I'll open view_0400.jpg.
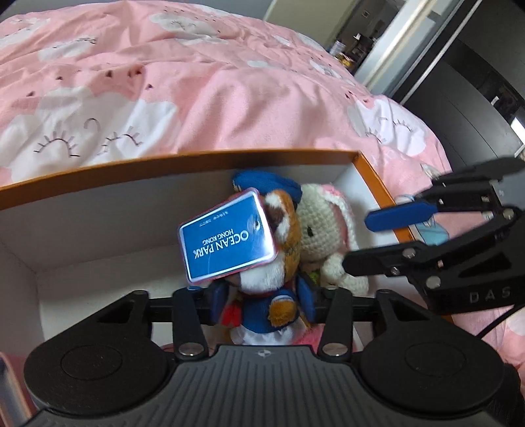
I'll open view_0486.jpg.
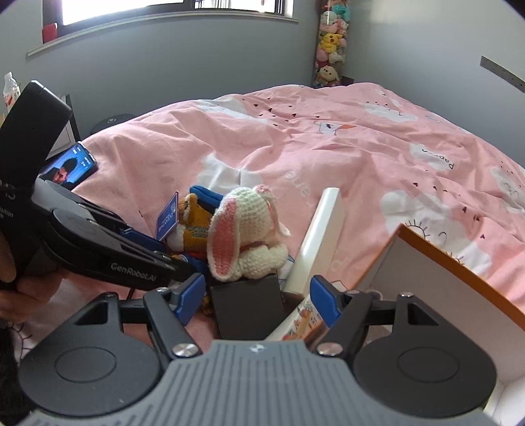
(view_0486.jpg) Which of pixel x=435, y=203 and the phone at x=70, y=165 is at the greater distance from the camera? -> Pixel x=435, y=203.
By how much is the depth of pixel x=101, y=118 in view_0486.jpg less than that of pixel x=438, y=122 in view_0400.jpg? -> 31.2 cm.
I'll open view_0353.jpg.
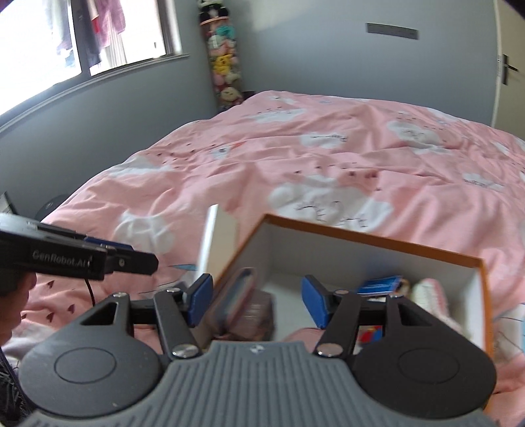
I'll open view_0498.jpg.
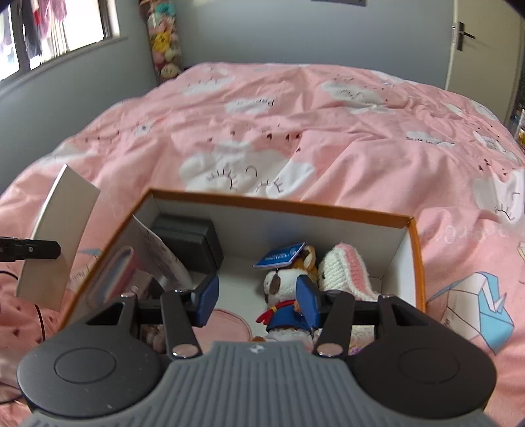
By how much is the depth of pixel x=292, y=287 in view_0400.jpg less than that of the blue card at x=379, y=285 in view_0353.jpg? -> 13.4 cm.
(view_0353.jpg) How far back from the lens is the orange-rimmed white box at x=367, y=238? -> About 26.8 cm.
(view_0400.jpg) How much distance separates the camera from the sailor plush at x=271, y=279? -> About 12.7 cm.
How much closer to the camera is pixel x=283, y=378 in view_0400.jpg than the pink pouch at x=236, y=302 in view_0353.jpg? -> 19.2 cm.
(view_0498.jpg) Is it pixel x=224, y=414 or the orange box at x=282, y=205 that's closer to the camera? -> Pixel x=224, y=414.
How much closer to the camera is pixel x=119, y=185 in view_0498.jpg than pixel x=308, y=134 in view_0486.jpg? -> 12.6 cm.
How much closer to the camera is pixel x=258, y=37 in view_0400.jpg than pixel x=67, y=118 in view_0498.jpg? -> 46.5 cm.
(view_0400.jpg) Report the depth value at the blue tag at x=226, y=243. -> About 12.6 cm.
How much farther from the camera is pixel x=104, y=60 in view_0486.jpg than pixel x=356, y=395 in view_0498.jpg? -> 84.9 cm.
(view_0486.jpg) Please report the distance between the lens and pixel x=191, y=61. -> About 123.3 cm.
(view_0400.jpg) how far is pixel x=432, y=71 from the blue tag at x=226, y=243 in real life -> About 206.9 cm.
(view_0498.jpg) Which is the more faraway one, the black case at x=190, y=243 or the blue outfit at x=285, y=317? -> The black case.
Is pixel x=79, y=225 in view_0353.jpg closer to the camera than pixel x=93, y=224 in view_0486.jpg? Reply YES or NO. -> NO.
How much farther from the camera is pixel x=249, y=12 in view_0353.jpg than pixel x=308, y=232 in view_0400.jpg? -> 148.3 cm.
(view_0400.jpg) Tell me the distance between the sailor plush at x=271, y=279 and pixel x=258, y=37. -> About 90.3 cm.
